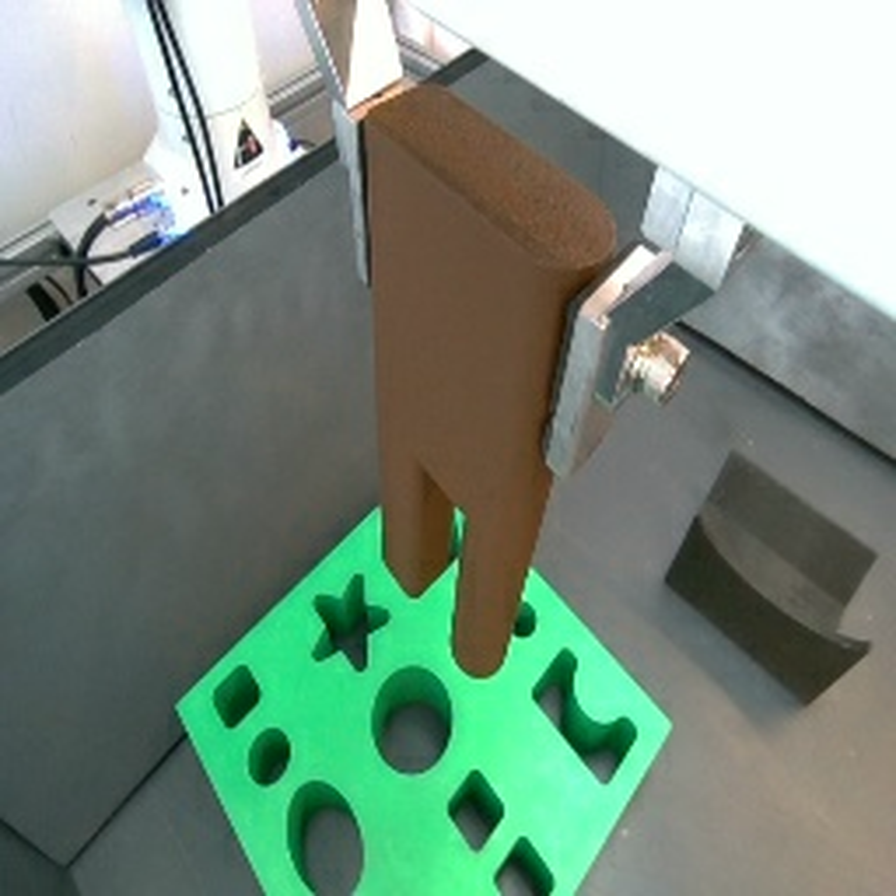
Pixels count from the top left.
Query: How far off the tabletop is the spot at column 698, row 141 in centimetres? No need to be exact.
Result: 37 cm
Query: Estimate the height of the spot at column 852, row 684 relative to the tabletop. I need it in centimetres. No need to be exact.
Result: 0 cm
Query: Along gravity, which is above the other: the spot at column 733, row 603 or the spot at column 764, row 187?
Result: the spot at column 764, row 187
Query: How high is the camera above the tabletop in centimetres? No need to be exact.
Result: 41 cm
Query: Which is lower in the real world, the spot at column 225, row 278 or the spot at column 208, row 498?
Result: the spot at column 208, row 498
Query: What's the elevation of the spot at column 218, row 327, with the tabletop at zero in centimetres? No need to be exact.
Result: 13 cm
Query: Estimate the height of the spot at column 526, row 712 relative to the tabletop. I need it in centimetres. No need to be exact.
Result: 5 cm
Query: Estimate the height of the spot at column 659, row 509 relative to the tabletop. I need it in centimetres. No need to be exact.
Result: 0 cm
